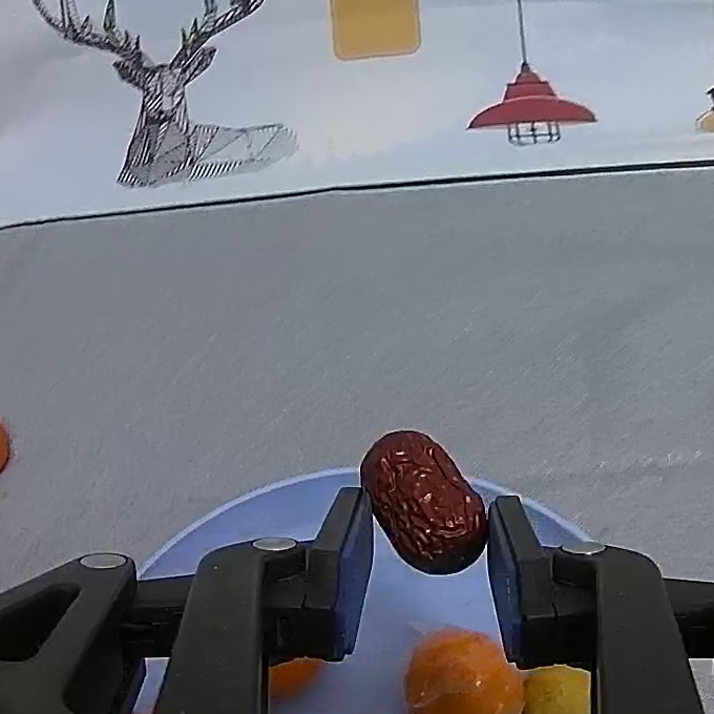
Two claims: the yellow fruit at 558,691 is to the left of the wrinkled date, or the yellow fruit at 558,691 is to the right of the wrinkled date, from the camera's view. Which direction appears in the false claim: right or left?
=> left
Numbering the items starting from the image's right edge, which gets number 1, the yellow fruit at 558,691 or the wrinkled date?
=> the yellow fruit
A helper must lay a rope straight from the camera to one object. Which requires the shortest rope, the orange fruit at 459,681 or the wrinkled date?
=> the wrinkled date
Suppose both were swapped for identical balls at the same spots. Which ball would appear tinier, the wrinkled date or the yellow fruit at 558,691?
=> the yellow fruit
